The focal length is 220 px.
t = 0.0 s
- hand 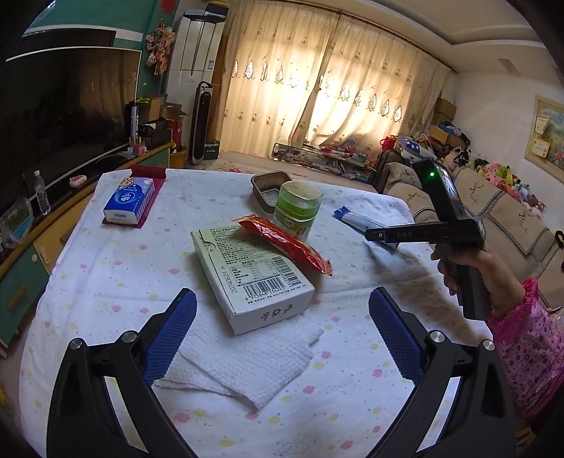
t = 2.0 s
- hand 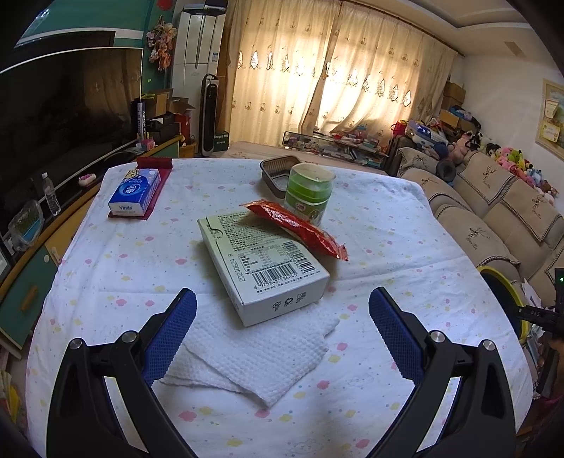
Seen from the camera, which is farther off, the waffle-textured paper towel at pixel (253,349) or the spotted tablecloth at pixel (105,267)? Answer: spotted tablecloth
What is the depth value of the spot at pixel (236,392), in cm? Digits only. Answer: 11.4
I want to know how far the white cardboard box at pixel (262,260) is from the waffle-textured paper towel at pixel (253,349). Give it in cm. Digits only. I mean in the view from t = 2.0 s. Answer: 6.9
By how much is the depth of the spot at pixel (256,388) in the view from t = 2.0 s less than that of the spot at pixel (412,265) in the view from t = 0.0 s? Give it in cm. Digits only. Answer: 18.8
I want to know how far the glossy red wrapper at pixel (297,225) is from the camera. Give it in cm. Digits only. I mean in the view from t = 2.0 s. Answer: 19.2
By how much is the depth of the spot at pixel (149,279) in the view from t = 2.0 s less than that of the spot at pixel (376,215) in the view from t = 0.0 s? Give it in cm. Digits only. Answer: 23.7
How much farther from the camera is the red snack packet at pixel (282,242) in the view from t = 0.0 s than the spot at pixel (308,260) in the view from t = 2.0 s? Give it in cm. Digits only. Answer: 3.3
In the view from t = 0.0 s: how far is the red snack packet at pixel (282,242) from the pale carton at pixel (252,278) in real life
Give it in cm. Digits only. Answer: 4.9
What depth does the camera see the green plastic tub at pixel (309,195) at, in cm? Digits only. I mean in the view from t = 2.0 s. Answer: 24.0
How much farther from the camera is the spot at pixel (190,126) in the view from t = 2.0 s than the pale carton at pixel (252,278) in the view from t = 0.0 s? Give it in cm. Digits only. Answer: 176.4
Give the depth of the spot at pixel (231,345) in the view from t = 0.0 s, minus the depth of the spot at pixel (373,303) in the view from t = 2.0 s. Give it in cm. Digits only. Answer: 5.2
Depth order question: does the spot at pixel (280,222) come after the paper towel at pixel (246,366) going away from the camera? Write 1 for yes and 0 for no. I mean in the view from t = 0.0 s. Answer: 1
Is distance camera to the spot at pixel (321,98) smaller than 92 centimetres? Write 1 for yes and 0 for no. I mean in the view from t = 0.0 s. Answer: 0
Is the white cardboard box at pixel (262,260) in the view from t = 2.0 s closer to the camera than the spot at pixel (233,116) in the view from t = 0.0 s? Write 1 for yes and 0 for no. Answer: 1
